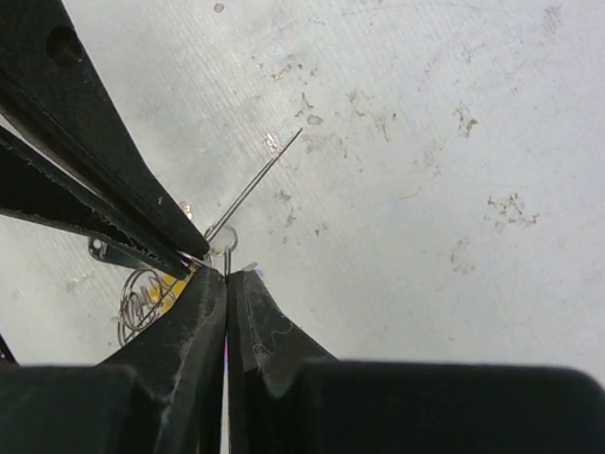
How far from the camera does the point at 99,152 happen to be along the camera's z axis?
0.376 feet

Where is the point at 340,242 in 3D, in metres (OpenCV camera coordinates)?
(0.024, 0.010, 0.360)

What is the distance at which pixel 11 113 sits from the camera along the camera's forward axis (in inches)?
4.10

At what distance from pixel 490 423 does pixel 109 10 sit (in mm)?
363

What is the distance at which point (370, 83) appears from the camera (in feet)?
1.18

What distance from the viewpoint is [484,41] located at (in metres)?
0.37

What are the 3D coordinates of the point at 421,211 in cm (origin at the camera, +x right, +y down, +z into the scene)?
(8.1, -1.1, 36.8)

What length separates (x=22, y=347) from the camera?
0.33 metres

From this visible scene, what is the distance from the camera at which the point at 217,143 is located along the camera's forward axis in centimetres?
34.3

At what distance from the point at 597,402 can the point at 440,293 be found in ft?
1.14

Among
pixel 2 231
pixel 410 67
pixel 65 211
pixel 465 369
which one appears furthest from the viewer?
pixel 410 67

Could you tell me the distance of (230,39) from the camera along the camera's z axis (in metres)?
0.34

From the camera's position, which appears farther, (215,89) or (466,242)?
(466,242)

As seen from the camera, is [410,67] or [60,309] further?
[410,67]

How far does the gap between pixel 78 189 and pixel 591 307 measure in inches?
14.98

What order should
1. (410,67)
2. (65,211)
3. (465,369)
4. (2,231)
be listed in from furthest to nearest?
1. (410,67)
2. (2,231)
3. (65,211)
4. (465,369)

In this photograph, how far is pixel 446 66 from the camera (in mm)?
366

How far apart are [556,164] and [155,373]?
1.221 feet

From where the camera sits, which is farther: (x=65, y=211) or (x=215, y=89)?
(x=215, y=89)

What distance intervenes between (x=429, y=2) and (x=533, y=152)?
127 mm

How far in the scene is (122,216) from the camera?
0.13 metres

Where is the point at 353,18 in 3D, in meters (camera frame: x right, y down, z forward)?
(0.034, -0.143, 0.354)

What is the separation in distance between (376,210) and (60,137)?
0.28 metres
